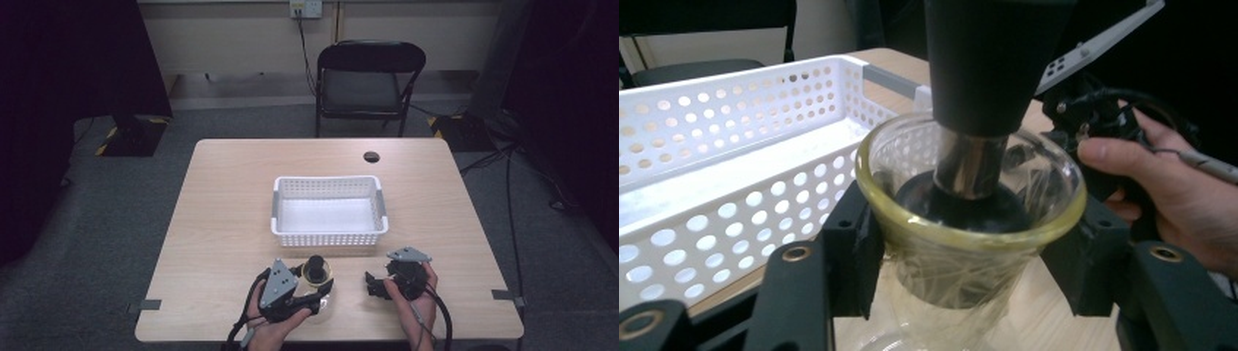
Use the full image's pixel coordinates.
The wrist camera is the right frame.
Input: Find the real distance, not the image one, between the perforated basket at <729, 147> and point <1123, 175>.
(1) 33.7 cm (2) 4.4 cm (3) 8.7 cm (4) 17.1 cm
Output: (1)
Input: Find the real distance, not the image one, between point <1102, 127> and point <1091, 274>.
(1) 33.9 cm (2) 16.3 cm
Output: (2)
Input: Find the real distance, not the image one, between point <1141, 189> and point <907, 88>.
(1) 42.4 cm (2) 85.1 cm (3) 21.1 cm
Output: (3)
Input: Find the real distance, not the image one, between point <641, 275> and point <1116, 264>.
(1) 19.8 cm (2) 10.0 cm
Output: (1)
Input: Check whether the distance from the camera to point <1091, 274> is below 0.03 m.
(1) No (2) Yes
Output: (1)
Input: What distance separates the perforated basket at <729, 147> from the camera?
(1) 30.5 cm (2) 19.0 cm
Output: (1)
